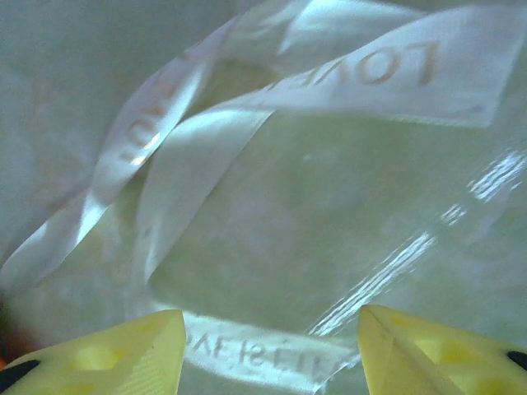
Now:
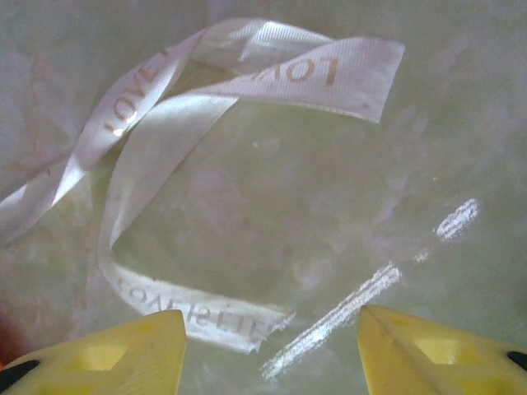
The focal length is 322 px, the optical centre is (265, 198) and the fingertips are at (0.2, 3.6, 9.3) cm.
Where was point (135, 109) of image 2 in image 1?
[155, 132]
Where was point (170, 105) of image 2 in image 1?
[197, 122]
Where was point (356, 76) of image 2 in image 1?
[465, 67]
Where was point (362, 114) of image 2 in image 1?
[473, 121]
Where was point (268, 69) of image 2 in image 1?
[327, 67]
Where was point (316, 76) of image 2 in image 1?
[402, 73]
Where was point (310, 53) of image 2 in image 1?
[388, 38]
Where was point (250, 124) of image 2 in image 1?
[298, 135]
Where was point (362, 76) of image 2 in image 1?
[474, 66]
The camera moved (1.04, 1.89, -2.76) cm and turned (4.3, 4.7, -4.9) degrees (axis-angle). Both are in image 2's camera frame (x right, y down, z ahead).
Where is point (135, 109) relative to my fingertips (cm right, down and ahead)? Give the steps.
Match in image 1: (155, 132)
Lens distortion: small
Without the rotation = (155, 132) rotated by (-4.3, -4.7, 4.9) degrees = (132, 145)
Shift in y = 145 - 109 = 36 px
Pixels from centre = 145 - 198 = -53 px
Depth = (focal length · move down - pixels from centre · move ahead) / shift = (322 · 1.89 - (-53) · (-2.76)) / 36 = (608.58 - 146.28) / 36 = 462.3 / 36 = 12.8 cm
Right of the camera = (x - centre x) · depth / focal length = (135 - 265) · 12.8 / 322 = -5.2 cm
Down from the camera = (y - centre y) · depth / focal length = (109 - 198) · 12.8 / 322 = -3.5 cm
From the fingertips = (right, down, depth) - fingertips = (-5.2, -3.5, 12.8) - (0.2, 3.6, 9.3) = (-5.4, -7.1, 3.5) cm
Is that point where the fingertips would close? no
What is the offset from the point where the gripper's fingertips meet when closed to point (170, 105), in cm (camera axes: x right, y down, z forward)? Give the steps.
Match in image 1: (197, 122)
Lens distortion: small
Without the rotation = (197, 122) rotated by (-4.3, -4.7, 4.9) degrees = (176, 139)
Shift in y = 139 - 105 = 34 px
Pixels from centre = 139 - 198 = -59 px
Depth = (focal length · move down - pixels from centre · move ahead) / shift = (322 · 1.89 - (-59) · (-2.76)) / 34 = (608.58 - 162.84) / 34 = 445.74 / 34 = 13.1 cm
Right of the camera = (x - centre x) · depth / focal length = (170 - 265) · 13.1 / 322 = -3.9 cm
Down from the camera = (y - centre y) · depth / focal length = (105 - 198) · 13.1 / 322 = -3.8 cm
From the fingertips = (right, down, depth) - fingertips = (-3.9, -3.8, 13.1) - (0.2, 3.6, 9.3) = (-4.1, -7.4, 3.8) cm
Is that point where the fingertips would close? no
